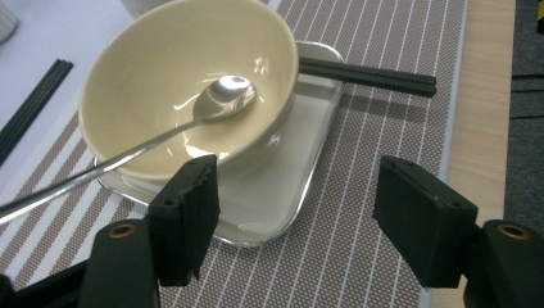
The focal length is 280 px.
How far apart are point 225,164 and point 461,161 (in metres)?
0.162

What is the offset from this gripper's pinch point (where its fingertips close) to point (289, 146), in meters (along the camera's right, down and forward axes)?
(0.003, -0.012, 0.082)

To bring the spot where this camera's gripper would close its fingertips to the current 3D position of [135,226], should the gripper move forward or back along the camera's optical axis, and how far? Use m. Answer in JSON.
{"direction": "back", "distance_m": 0.046}

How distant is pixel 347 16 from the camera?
240 mm

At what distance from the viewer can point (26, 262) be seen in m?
0.192

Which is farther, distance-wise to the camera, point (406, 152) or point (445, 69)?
point (445, 69)

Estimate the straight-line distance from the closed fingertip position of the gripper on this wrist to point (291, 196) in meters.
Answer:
0.071

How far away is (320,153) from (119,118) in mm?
126

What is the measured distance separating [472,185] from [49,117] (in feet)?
1.122

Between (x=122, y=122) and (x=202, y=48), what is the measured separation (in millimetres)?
72

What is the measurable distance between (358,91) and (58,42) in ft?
1.017

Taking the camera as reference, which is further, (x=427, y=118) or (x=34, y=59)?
(x=34, y=59)

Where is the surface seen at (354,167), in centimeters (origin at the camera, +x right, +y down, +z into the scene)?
(5.5, 0.9, 18.4)

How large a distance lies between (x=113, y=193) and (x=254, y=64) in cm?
13.9

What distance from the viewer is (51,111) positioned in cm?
25.1

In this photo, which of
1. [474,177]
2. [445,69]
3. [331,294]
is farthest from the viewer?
[445,69]

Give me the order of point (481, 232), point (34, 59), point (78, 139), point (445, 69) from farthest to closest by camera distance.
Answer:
point (34, 59)
point (78, 139)
point (445, 69)
point (481, 232)

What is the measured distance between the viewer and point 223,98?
7.21 inches

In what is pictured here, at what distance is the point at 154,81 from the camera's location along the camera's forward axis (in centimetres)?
18.9

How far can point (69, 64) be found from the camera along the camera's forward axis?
0.269 meters

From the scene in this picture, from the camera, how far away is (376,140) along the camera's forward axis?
19.0 centimetres

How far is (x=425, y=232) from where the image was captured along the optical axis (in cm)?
7.1

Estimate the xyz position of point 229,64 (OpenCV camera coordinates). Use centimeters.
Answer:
(-3.0, -6.4, 19.8)

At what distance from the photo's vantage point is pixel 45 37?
300 millimetres

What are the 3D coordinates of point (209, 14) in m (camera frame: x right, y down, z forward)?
(-0.039, -0.088, 0.176)

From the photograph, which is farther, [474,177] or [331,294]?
[474,177]

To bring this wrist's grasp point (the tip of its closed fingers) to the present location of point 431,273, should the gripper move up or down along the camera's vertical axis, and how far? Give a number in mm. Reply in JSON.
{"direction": "down", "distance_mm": 24}
